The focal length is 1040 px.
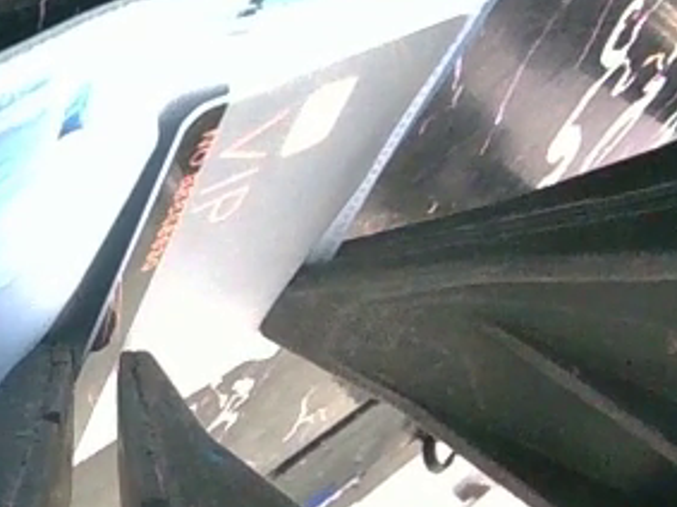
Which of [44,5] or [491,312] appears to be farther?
[491,312]

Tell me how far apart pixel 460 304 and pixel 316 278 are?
0.078 feet

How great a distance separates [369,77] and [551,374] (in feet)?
0.195

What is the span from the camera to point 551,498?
18.1 cm

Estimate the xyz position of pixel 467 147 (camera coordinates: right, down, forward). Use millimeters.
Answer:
(26, -23, 230)

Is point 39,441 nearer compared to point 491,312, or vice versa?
point 39,441

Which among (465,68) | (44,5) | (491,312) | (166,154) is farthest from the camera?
(465,68)

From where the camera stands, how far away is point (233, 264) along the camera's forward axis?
155 mm

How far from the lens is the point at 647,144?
385mm

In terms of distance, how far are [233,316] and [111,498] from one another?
6.8 cm

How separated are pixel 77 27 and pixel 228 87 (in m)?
0.025

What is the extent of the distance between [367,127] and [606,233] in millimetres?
39

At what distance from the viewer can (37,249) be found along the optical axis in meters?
0.110

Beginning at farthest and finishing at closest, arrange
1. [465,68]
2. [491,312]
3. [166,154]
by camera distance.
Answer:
[465,68] > [491,312] > [166,154]

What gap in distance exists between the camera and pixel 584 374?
6.79 inches

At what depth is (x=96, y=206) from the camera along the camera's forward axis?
0.113 m

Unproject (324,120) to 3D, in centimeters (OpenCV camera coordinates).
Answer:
(-0.2, -1.8, 14.1)

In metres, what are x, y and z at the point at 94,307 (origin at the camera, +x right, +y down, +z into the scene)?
(-0.031, 0.007, 0.130)

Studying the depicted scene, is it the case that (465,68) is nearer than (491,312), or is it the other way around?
(491,312)

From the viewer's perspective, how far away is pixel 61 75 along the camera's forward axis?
95 mm

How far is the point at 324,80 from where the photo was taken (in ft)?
0.433

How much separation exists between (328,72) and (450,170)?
4.04 inches

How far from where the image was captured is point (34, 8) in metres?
0.094
